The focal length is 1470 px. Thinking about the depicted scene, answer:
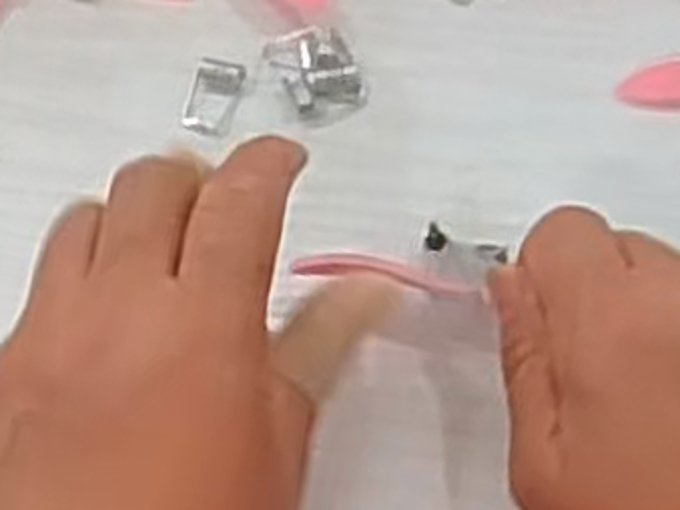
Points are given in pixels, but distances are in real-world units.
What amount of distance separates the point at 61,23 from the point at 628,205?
186 millimetres

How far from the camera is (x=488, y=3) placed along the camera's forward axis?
460mm

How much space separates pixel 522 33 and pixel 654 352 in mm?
148

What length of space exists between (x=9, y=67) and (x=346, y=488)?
173 mm

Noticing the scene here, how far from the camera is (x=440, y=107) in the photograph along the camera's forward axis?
444 millimetres

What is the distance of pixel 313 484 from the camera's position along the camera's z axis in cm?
38.9

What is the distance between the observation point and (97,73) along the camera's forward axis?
453 mm

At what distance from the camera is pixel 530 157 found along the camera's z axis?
434 millimetres

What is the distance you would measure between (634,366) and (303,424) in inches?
3.10

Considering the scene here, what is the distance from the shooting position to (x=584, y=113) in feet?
1.440

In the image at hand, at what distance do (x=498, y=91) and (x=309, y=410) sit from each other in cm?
13.7

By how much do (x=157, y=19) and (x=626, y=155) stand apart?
0.500 feet

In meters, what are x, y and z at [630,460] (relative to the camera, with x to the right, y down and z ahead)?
(0.066, 0.046, 0.336)

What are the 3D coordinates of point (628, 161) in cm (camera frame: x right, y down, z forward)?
(8.4, -2.7, 42.9)

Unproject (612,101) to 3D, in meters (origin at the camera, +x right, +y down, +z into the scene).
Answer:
(0.082, -0.046, 0.440)

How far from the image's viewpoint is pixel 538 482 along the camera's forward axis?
0.351 meters

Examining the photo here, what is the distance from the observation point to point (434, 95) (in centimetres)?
44.5

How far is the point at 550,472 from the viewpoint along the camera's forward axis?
348mm
